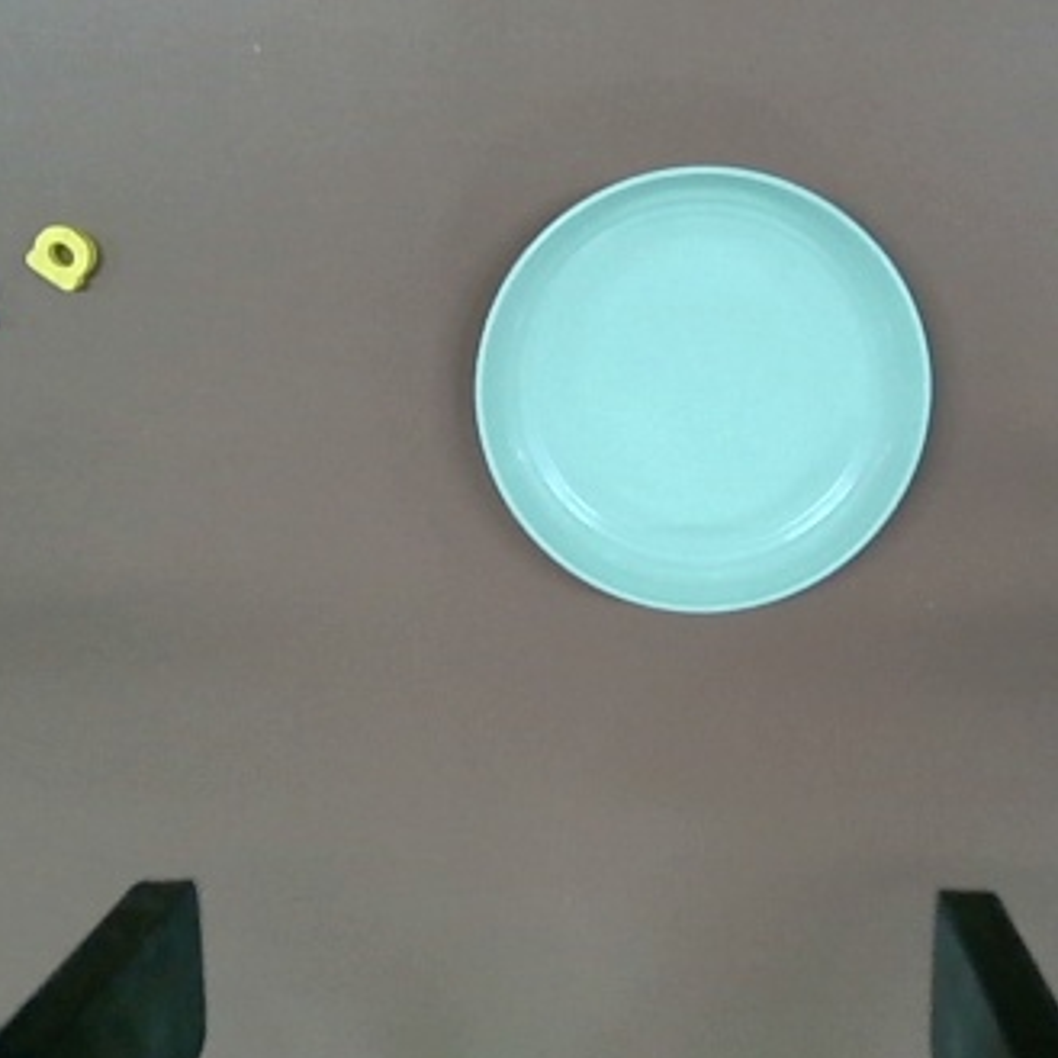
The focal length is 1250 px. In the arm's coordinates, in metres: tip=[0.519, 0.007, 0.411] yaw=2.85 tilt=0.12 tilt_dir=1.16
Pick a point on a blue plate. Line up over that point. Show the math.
Blue plate: pixel (705, 361)
Where the gripper would land: (639, 389)
Offset right in the image ≈ 0.030 m
Offset up in the image ≈ 0.012 m
Image right, in the arm's axes = (cos(yaw), sin(yaw)) = (cos(2.85), sin(2.85)) = (-0.958, 0.287)
Image up, in the arm's axes = (-sin(yaw), cos(yaw)) = (-0.287, -0.958)
Move = offset right × image right + offset up × image up = 0.030 × (-0.958, 0.287) + 0.012 × (-0.287, -0.958) = (-0.032, -0.003) m
Goal = tip + move = (0.519, 0.007) + (-0.032, -0.003) = (0.487, 0.004) m
Distance to move = √((-0.032)² + (-0.003)²) = 0.032 m
Lined up to begin with (within 0.02 m)? 0.032 ≥ 0.02, so no
